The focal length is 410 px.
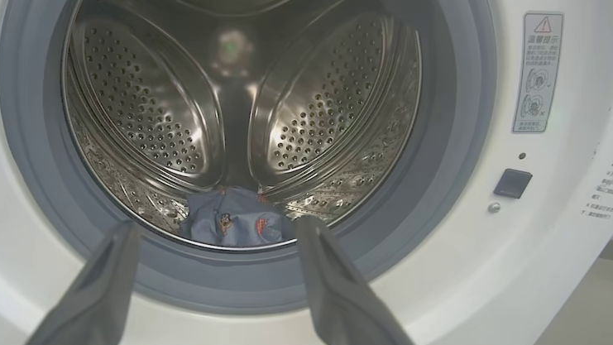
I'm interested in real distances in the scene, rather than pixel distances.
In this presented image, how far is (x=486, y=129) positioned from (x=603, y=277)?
3.914 ft

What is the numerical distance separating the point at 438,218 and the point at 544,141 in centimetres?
8.7

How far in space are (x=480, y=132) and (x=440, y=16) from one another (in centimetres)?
8.6

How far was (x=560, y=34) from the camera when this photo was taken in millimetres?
272

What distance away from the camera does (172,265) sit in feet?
1.060

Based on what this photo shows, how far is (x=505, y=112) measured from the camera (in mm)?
293

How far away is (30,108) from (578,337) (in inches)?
43.69

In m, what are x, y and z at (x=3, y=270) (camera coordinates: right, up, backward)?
(-0.228, -0.076, -0.269)

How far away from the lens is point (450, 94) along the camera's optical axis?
283 mm

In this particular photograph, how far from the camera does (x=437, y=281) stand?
0.353 meters

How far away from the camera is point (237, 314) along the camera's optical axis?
0.335 metres

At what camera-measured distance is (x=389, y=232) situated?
326mm

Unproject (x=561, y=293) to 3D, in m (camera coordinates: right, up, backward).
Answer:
(0.200, -0.096, -0.359)

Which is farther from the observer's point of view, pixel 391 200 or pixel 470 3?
pixel 391 200

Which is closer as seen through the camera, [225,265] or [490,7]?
[490,7]

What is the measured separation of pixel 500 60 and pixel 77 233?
309mm

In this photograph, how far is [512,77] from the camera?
280mm

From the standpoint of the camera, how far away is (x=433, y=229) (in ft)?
1.092

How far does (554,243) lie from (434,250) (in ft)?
0.273

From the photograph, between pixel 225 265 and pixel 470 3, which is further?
pixel 225 265

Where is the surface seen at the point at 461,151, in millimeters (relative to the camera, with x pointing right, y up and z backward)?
(104, 14, -297)
